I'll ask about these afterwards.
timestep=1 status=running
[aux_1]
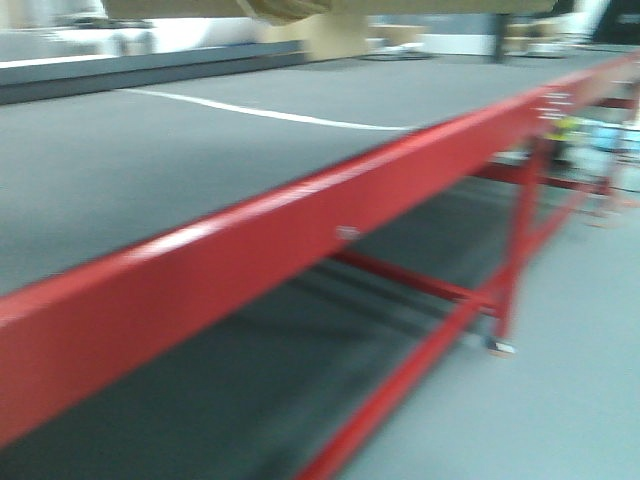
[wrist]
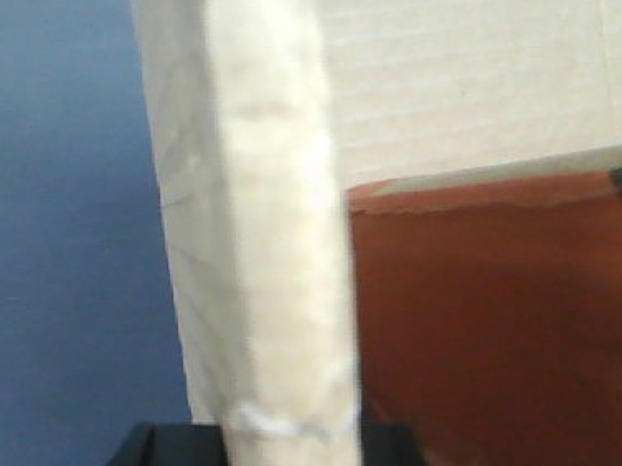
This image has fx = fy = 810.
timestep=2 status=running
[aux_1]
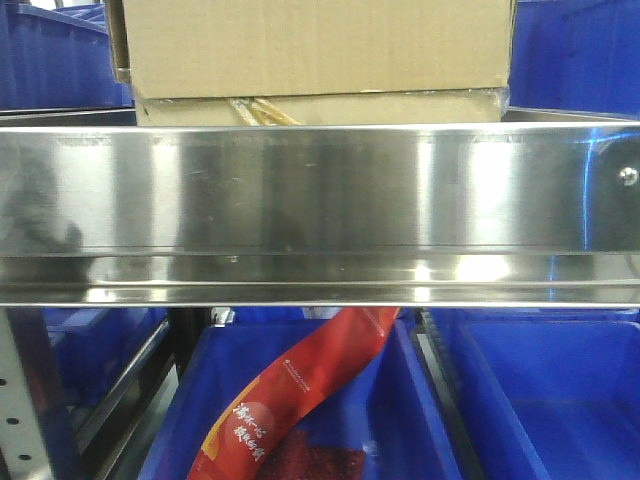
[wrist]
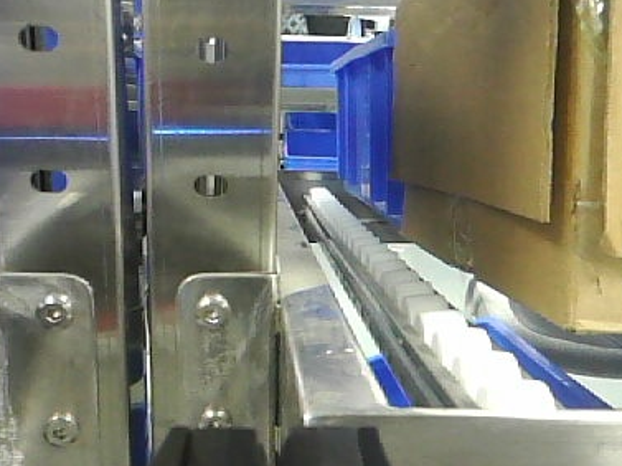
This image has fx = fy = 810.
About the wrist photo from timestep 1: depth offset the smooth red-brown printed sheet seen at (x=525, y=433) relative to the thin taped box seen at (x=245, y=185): 6.0 cm.
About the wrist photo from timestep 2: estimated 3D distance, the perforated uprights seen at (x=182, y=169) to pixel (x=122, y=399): 9.2 cm.
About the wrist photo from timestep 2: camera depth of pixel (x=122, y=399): 30.9 cm.
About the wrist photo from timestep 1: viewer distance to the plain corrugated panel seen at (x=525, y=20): 28.0 cm.
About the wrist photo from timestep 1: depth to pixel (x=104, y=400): 46.7 cm.
